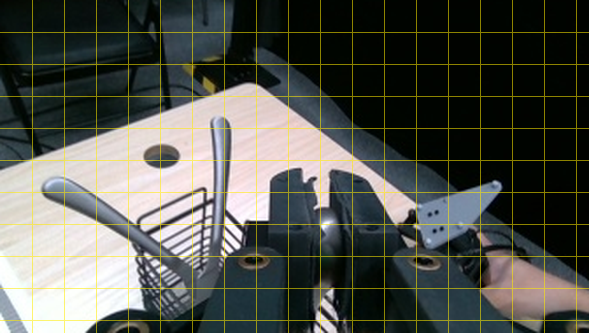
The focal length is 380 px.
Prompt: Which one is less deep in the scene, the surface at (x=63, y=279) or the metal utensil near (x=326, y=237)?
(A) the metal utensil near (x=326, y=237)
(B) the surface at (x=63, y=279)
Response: (A)

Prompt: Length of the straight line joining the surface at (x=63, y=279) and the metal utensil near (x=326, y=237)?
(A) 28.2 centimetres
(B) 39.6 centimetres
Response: (B)

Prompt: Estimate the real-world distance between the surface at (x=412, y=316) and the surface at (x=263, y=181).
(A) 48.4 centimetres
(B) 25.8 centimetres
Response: (A)

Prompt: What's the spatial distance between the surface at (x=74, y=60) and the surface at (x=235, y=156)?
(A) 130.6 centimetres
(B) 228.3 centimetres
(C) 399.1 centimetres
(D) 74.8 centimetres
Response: (D)

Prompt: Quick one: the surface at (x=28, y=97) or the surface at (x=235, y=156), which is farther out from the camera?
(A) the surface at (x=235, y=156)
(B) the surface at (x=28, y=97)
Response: (B)

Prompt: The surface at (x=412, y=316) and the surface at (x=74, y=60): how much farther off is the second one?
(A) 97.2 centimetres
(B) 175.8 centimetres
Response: (A)

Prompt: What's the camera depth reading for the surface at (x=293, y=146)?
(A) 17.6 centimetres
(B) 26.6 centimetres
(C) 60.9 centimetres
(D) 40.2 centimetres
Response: (C)

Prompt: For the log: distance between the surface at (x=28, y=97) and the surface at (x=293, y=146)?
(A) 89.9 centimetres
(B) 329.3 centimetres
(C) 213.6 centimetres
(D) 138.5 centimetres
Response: (D)

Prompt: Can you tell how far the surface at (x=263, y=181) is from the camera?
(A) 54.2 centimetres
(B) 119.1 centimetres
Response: (A)

